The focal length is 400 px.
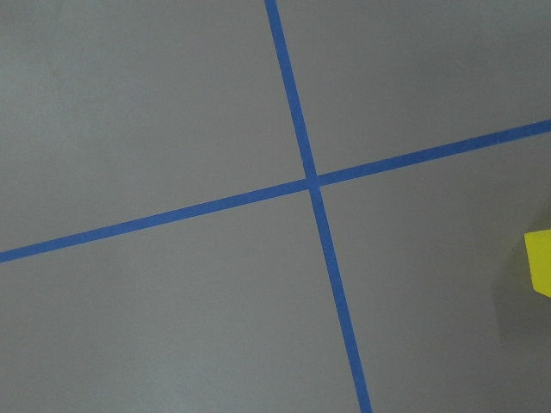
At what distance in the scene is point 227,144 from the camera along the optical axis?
36.4cm

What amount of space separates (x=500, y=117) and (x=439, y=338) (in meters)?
0.20

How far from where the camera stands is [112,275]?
14.97 inches

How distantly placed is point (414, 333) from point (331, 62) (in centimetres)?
24.9

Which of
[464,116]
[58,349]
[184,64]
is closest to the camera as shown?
[464,116]

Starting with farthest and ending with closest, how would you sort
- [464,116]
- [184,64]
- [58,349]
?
[58,349] > [184,64] > [464,116]

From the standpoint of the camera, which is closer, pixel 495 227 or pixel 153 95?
pixel 495 227

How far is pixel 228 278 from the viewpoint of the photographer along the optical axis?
36.8 cm

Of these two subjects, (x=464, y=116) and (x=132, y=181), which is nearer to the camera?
(x=464, y=116)

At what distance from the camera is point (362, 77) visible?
0.35m

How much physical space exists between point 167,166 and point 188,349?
173mm

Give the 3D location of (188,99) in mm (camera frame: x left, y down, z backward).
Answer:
(80, -100, -366)

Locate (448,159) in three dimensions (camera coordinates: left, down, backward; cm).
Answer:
(-14.9, -4.2, -34.3)

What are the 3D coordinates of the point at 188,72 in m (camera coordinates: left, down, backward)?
(0.079, -0.124, -0.365)

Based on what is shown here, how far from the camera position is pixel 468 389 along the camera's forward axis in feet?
1.14

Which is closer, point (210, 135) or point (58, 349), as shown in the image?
point (210, 135)

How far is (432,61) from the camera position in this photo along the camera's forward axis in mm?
342

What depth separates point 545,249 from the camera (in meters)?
0.31

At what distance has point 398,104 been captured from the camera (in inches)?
13.62

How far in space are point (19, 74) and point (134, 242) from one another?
198 mm

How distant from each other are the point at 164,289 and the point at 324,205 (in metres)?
0.17

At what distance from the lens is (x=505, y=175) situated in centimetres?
33.8

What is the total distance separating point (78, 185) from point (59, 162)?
29 millimetres
